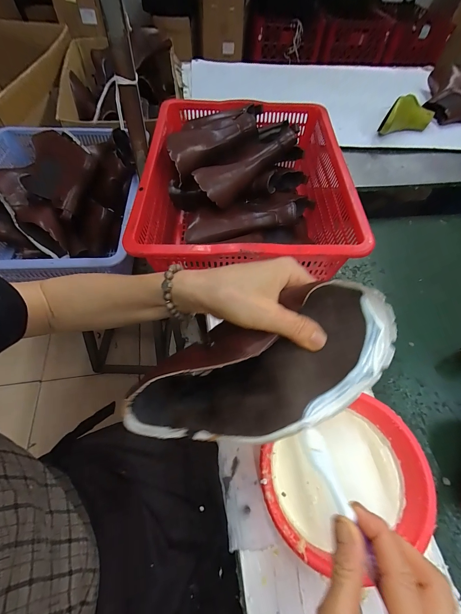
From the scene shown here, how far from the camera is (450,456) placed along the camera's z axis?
428mm

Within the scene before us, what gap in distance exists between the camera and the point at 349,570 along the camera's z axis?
0.19 meters

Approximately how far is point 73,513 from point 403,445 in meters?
0.36

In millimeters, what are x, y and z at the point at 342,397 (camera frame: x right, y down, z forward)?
(94, 76, 233)

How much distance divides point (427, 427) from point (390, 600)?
0.36 metres

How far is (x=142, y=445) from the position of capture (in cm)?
44.0

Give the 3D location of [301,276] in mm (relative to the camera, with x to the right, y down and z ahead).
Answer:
(63, -27, 246)

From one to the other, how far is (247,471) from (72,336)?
1.07m

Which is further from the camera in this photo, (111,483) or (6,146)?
(6,146)

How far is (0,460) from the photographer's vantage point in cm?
20.0

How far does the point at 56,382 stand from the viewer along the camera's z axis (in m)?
1.18

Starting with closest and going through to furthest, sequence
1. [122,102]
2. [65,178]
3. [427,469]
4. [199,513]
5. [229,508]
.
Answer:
[427,469] → [229,508] → [199,513] → [122,102] → [65,178]

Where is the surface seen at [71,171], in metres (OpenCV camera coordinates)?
(-0.353, -0.300, 0.629)

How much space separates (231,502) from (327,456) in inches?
8.89

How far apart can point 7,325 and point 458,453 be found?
0.63 m

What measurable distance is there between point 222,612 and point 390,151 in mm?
1142

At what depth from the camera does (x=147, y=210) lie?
479 millimetres

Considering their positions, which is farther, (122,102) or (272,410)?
(122,102)

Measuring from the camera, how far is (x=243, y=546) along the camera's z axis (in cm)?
33.3

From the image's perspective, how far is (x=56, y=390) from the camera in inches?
46.21

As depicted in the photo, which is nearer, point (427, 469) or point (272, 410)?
point (272, 410)

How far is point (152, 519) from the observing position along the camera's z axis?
0.39m

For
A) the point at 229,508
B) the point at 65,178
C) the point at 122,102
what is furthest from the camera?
the point at 65,178
